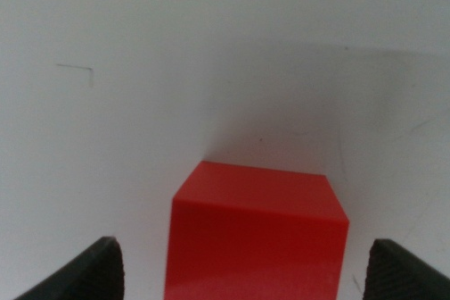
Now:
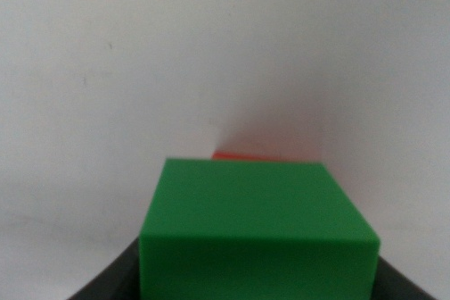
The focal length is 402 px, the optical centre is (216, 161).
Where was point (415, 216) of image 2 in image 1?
out of view
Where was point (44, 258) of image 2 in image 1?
out of view
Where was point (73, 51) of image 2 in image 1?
out of view
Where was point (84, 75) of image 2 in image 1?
out of view
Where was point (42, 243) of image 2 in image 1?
out of view
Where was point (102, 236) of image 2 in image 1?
out of view
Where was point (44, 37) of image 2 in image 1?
out of view
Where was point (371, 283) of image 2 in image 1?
on the gripper
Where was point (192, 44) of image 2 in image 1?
out of view
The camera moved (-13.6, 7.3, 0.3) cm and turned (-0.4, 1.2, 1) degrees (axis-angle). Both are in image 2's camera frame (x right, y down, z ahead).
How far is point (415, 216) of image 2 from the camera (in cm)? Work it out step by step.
Match in image 1: out of view, so can't triangulate
Estimated depth ≈ 17.5 cm
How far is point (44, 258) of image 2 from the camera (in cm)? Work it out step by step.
Match in image 1: out of view, so can't triangulate
Estimated depth ≈ 19.3 cm
